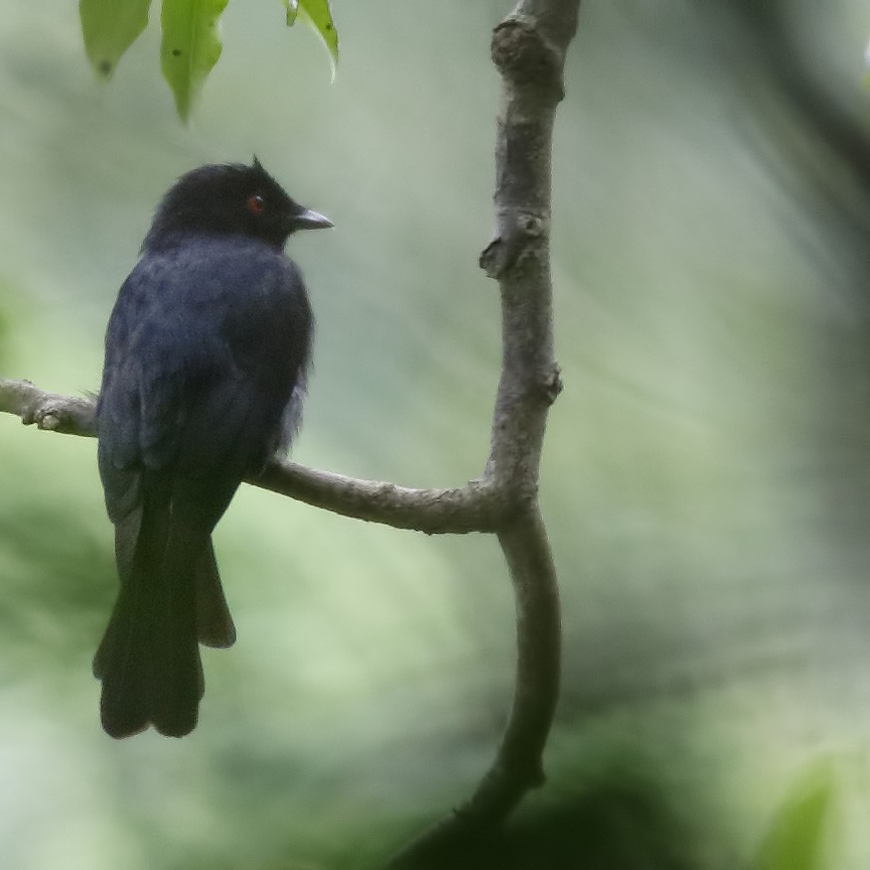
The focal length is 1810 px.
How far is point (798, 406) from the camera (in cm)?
35.0
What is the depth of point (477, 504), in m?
0.477
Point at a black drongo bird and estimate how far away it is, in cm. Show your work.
Pixel: (194, 422)
Endpoints: (134, 732), (240, 164)
Size in pixels = √((240 - 134)² + (732 - 164)²) = 578 px
True size ≈ 18.0 cm
Distance from the camera = focal length · true size / size in pixels = 1810 · 18.0 / 578 = 56.4 cm
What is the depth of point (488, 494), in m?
0.476
